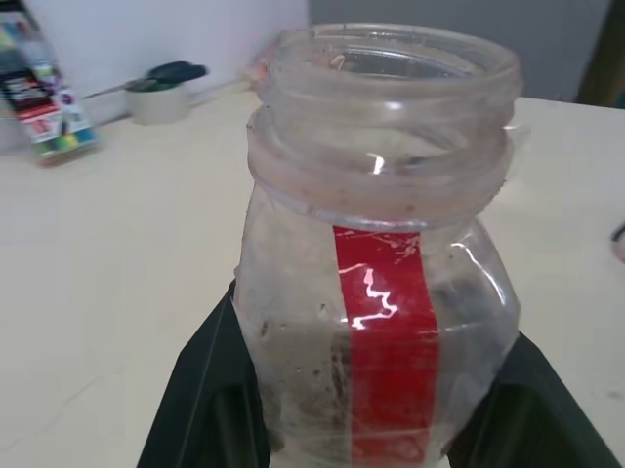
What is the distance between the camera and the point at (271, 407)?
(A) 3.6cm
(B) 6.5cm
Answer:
B
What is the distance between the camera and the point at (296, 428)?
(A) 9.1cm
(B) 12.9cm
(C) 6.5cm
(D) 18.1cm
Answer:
C
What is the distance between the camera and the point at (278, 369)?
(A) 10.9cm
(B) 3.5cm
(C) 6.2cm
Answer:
C
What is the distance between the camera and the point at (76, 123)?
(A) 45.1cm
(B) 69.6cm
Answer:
A
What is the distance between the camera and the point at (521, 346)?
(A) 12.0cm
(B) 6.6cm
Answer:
B
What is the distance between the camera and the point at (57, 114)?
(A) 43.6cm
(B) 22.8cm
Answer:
A
